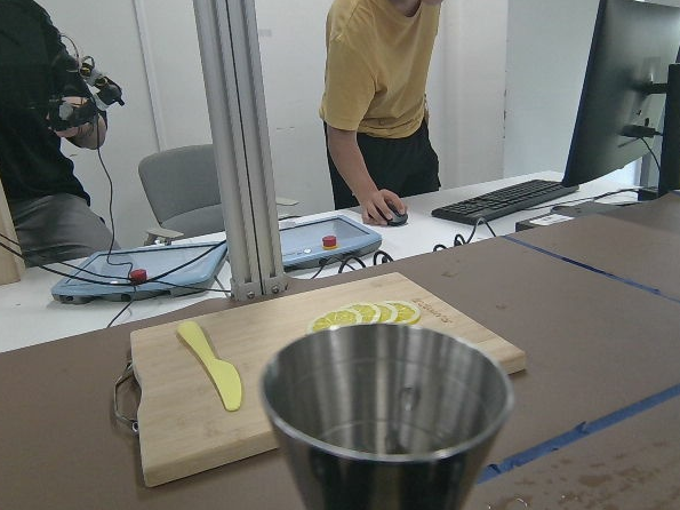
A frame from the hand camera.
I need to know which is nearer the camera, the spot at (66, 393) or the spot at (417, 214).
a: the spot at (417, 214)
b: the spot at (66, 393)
b

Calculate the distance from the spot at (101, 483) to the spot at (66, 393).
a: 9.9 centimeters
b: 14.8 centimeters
b

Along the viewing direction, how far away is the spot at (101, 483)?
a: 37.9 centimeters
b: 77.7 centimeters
a

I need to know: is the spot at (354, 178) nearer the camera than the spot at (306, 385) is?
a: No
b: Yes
a

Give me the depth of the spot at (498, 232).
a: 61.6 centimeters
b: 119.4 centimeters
b

